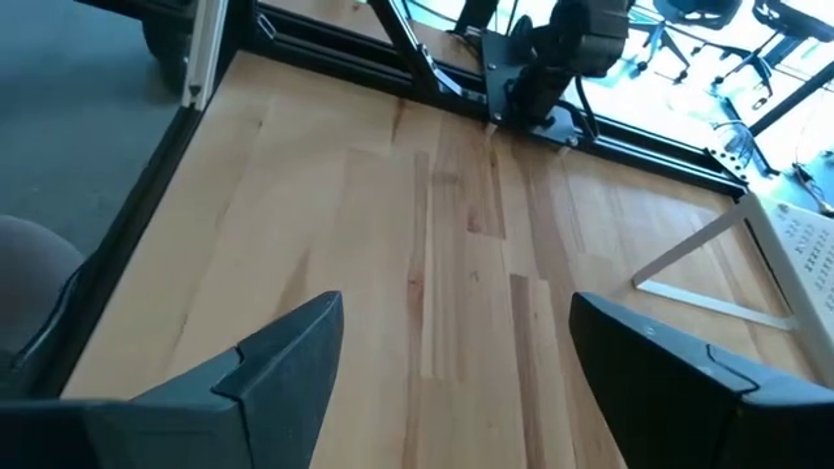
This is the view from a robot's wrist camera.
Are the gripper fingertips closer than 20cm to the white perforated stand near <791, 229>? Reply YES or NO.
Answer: NO
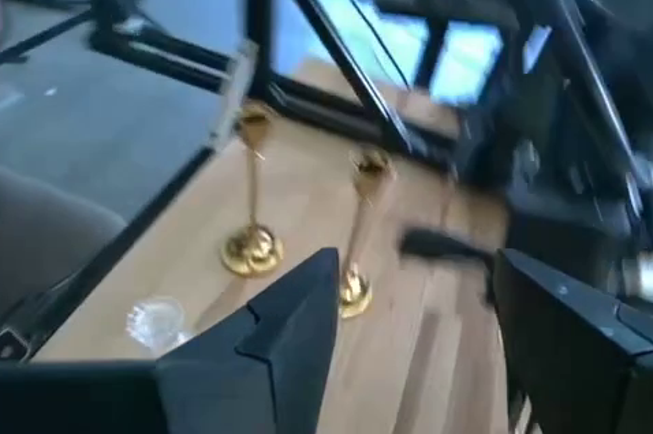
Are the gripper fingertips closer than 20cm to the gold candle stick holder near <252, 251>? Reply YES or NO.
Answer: NO
